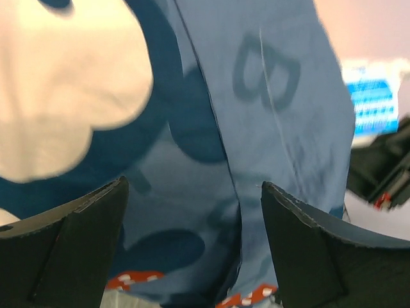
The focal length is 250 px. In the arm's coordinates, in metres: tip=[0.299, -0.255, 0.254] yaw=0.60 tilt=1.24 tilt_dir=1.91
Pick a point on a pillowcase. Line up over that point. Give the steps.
Pillowcase: at (269, 96)
Going straight down, the gripper lands at: (165, 191)
Offset right in the image ≈ 0.054 m
Offset up in the image ≈ 0.071 m
Image right, in the arm's axes = (cos(yaw), sin(yaw)) = (cos(0.60), sin(0.60)) = (0.825, 0.565)
Image up, in the arm's axes = (-sin(yaw), cos(yaw)) = (-0.565, 0.825)
Move = offset right · image right + offset up · image up = 0.054 · (0.825, 0.565) + 0.071 · (-0.565, 0.825) = (0.004, 0.089) m
Target = tip + move = (0.299, -0.255) + (0.004, 0.089) = (0.303, -0.166) m
Distance to move = √(0.004² + 0.089²) = 0.089 m
Lined up before the move (within 0.02 m)? 0.089 ≥ 0.02, so no
